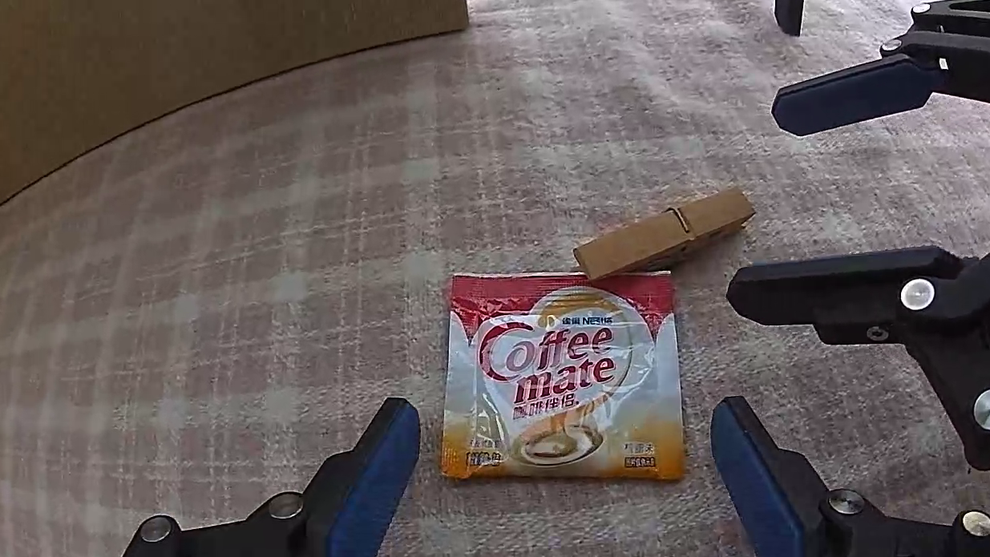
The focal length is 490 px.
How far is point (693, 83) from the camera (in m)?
0.19
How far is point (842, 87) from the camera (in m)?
0.13
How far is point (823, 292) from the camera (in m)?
0.10
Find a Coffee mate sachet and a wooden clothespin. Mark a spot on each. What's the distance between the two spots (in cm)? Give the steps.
Coffee mate sachet: at (564, 378), depth ≈ 12.8 cm
Wooden clothespin: at (664, 234), depth ≈ 14.0 cm
Difference across the image ≈ 4.9 cm
Depth difference = 14.0 - 12.8 = 1.2 cm
Straight-line distance = √(difference across the image² + depth difference²) = √(4.9² + 1.2²) = 5.0 cm
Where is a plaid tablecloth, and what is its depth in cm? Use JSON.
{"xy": [254, 290], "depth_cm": 14.4}
